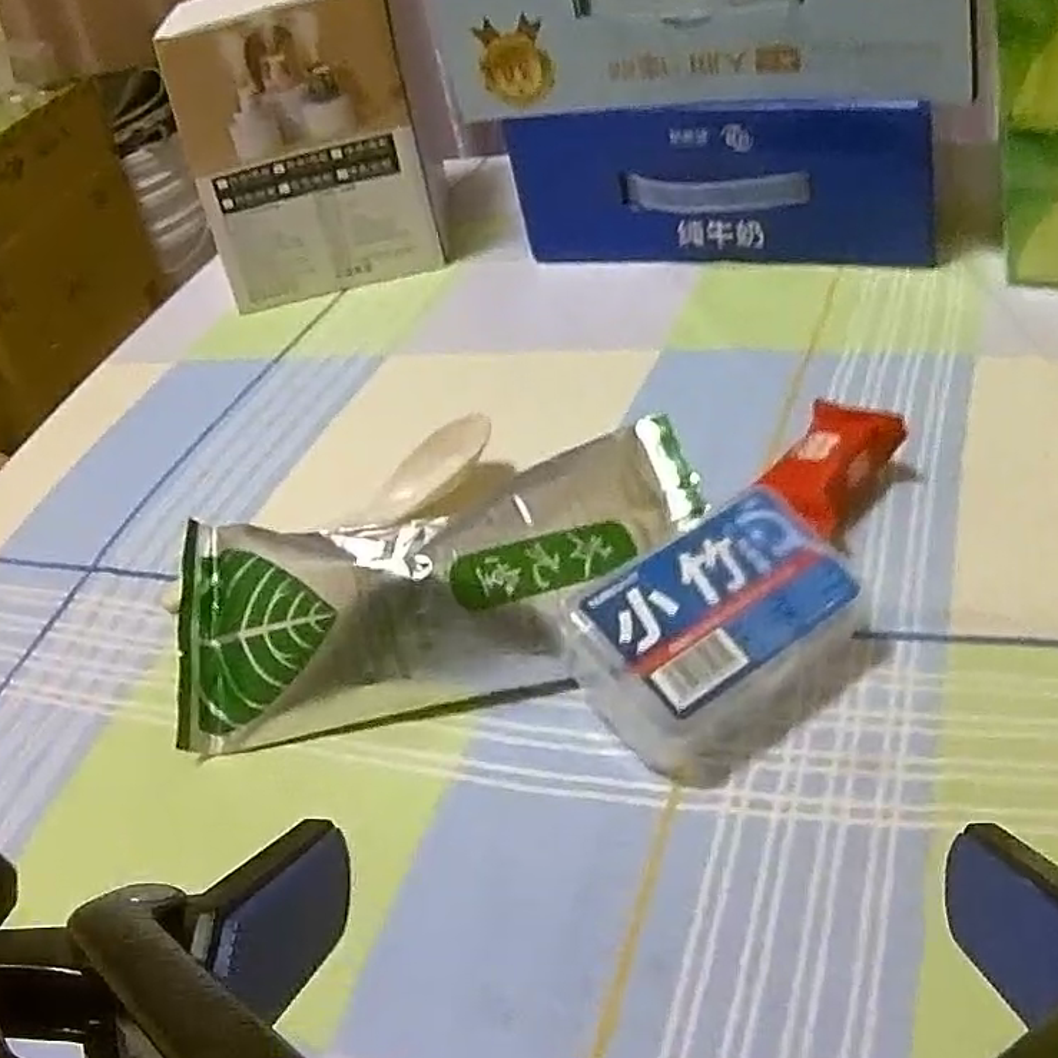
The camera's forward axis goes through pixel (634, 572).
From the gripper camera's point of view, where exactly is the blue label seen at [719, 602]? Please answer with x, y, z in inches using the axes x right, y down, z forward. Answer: 0.8, 0.2, 12.4
